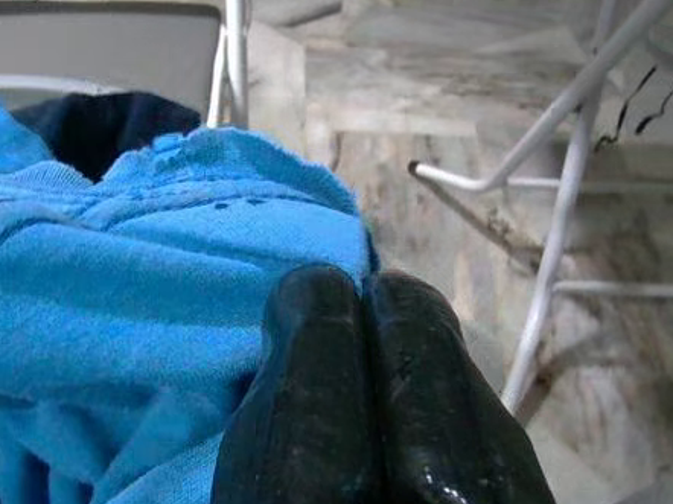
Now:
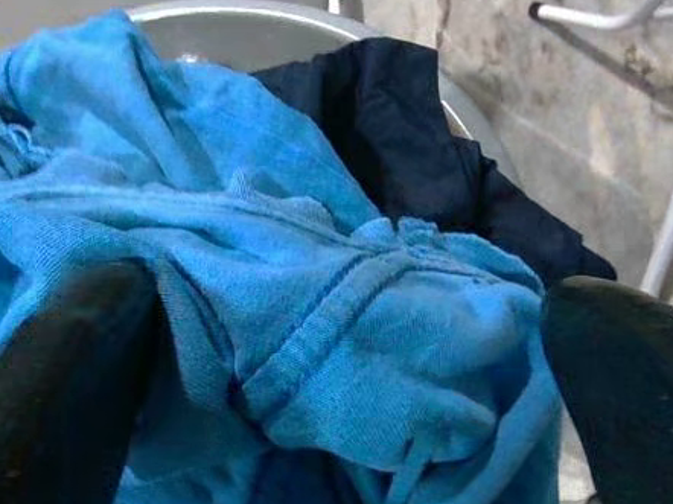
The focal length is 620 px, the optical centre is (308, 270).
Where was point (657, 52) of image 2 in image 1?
[514, 216]
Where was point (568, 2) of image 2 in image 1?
[443, 165]
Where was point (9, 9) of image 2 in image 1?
out of view
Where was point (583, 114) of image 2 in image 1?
[449, 262]
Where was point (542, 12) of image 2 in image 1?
[419, 170]
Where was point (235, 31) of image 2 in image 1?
hidden
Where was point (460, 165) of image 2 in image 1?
hidden
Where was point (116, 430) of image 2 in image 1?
on the gripper
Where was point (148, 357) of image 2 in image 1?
on the gripper
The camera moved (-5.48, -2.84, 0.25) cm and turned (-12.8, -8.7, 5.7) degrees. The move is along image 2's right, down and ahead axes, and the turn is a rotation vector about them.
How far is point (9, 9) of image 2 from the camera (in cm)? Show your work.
Same point in image 1: out of view, so can't triangulate
Depth: about 69.5 cm
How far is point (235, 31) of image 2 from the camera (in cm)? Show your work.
Same point in image 1: hidden, so can't triangulate
Depth: about 35.5 cm
